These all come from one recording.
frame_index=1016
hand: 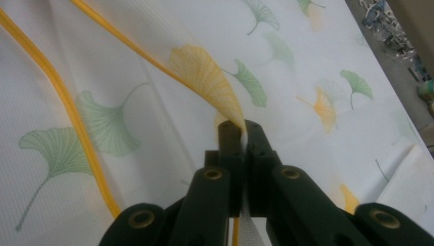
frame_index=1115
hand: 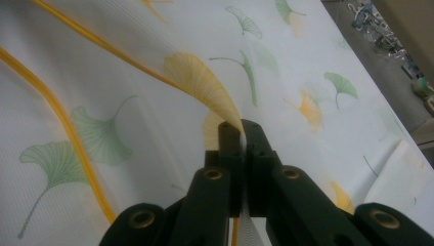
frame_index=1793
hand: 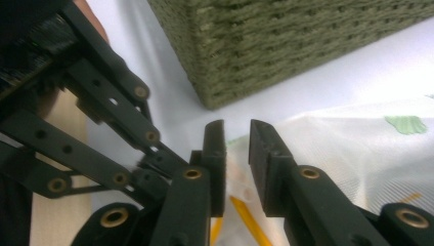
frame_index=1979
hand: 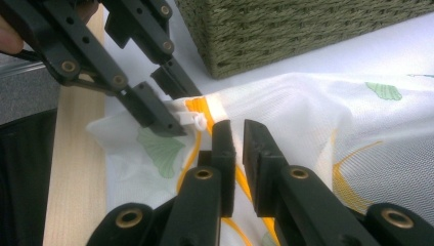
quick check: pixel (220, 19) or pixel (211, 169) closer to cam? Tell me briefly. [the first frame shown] Pixel (211, 169), it seems.
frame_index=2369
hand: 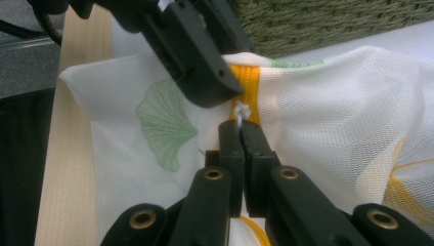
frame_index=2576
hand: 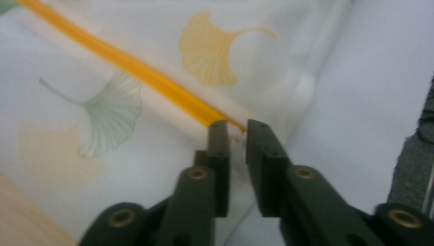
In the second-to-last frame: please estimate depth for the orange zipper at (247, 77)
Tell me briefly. Around 9.5 centimeters.
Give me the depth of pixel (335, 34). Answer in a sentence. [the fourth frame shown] The depth is 21.8 centimeters.
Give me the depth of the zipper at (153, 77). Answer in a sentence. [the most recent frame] Its depth is about 16.0 centimeters.
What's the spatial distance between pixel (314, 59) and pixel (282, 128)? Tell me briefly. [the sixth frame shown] Just about 6.5 centimeters.
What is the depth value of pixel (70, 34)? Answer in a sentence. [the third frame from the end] The depth is 10.2 centimeters.
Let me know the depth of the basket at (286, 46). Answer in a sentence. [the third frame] The depth is 16.3 centimeters.
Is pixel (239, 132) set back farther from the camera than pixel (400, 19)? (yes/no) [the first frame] no
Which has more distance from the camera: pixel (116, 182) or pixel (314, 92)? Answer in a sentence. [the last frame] Pixel (314, 92) is the more distant one.
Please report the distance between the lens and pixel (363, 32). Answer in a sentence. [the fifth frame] It's about 20.6 centimeters away.
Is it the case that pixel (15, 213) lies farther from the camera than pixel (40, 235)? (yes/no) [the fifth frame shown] yes
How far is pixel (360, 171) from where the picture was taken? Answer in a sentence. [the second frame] I'd say 24.7 centimeters.
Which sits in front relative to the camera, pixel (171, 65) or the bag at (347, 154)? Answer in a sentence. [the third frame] That's the bag at (347, 154).
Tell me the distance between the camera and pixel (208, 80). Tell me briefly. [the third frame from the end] About 21.6 centimeters from the camera.
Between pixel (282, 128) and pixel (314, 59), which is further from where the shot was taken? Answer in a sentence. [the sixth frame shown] It's pixel (314, 59).
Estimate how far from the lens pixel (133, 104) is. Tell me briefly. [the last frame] Around 15.0 centimeters.
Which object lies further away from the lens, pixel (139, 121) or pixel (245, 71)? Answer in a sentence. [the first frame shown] Pixel (245, 71) is deeper.
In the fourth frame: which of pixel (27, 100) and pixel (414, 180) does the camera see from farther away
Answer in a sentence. Pixel (27, 100), it's more distant.
